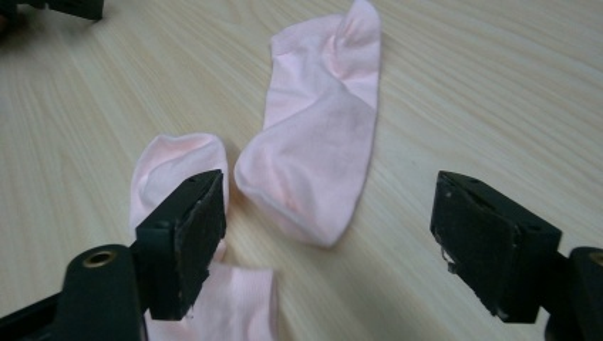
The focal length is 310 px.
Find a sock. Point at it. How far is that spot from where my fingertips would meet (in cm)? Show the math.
Where the fingertips would meet: pixel (325, 194), depth: about 11.2 cm
Sock: pixel (302, 164), depth: about 17.9 cm
Forward = object depth - fingertip depth = 17.9 - 11.2 = 6.7 cm
Right of the fingertips: about -0.8 cm
Down from the fingertips: about -1.2 cm
Distance = sqrt(forward^2 + right^2 + down^2) = sqrt(6.7^2 + (-0.8)^2 + (-1.2)^2) = 6.9 cm
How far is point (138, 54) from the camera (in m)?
0.259
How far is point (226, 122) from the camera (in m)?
0.213
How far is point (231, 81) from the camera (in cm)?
22.8
